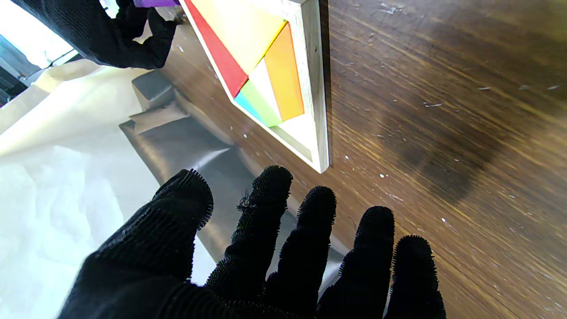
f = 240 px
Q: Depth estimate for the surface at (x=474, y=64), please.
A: About 82 mm from the camera.
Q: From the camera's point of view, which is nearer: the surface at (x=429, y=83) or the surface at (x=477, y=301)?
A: I'd say the surface at (x=429, y=83).
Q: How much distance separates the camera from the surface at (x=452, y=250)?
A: 176 mm or so.
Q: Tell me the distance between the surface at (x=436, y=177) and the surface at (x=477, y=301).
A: approx 146 mm
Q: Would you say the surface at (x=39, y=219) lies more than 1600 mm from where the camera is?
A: no
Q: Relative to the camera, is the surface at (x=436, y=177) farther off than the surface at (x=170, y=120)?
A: no
